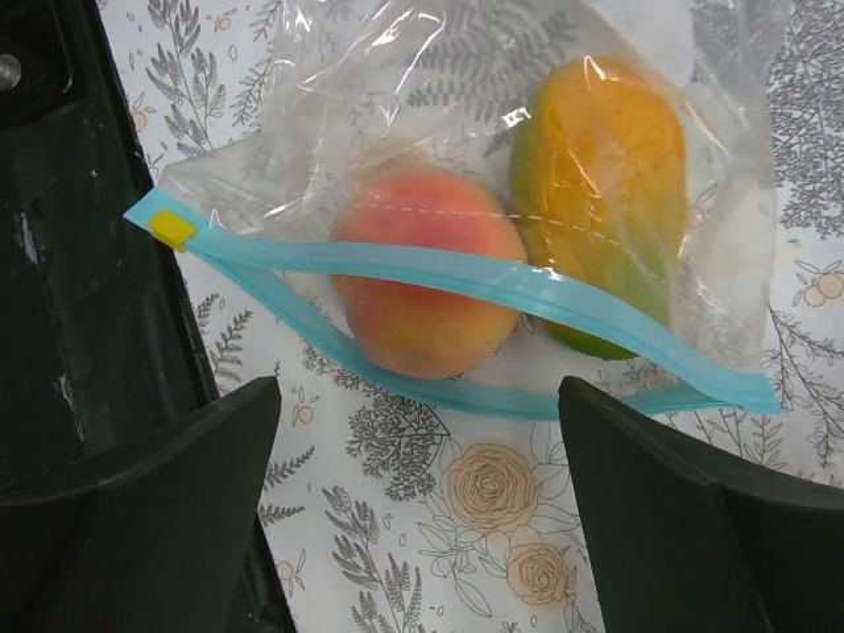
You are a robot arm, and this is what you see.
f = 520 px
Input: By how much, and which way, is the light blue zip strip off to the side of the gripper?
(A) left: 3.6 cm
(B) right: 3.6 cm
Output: (B) right: 3.6 cm
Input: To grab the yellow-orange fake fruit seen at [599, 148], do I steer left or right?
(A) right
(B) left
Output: (A) right
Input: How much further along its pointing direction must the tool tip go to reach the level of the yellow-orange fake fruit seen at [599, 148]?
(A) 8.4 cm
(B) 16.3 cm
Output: (A) 8.4 cm
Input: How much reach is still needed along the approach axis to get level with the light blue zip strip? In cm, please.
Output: 2.1 cm.
